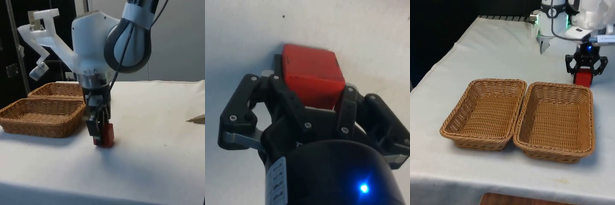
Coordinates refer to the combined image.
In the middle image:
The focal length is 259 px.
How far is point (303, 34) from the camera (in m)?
0.25
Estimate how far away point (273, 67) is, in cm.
26.8
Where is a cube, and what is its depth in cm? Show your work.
Position in the image: (311, 74)
Endpoints: (283, 72), (345, 82)
Size in pixels = √((345 − 283)² + (82 − 72)²) = 63 px
Real size ≈ 5.1 cm
Distance from the camera = focal length × real size ÷ size in pixels = 259 × 5.1 ÷ 63 = 21.0 cm
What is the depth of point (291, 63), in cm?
22.7
